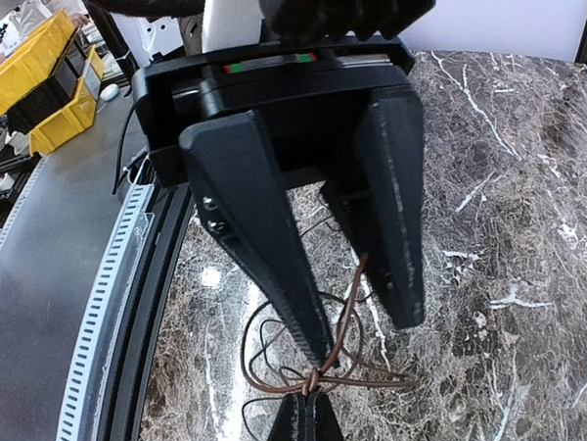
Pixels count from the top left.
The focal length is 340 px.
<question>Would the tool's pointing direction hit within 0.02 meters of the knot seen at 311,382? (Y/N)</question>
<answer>Y</answer>
